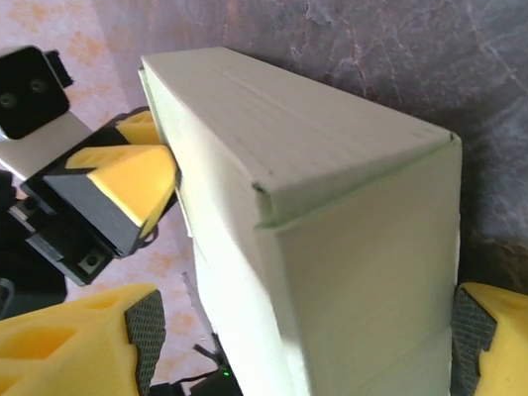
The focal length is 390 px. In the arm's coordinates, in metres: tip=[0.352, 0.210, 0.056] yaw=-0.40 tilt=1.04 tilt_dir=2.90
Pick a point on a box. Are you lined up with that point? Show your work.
Box: pixel (362, 248)
Spot straight below the gripper: (422, 240)
Gap right in the image ≈ 0.012 m (as if seen from straight overhead; perspective puts the point's pixel left of the landing spot)
Gap up in the image ≈ 0.027 m (as if seen from straight overhead; perspective puts the point's pixel below the landing spot)
Image right, in the arm's axes = (cos(yaw), sin(yaw)) = (cos(-0.40), sin(-0.40)) = (0.921, -0.389)
Image up, in the arm's axes = (-sin(yaw), cos(yaw)) = (0.389, 0.921)
Move = gap right · image right + gap up · image up = 0.012 · (0.921, -0.389) + 0.027 · (0.389, 0.921) = (0.022, 0.020) m
Target = tip + move = (0.352, 0.210) + (0.022, 0.020) = (0.374, 0.230) m
Distance to move = √(0.022² + 0.020²) = 0.030 m
Lined up (within 0.02 m)? 0.030 ≥ 0.02, so no
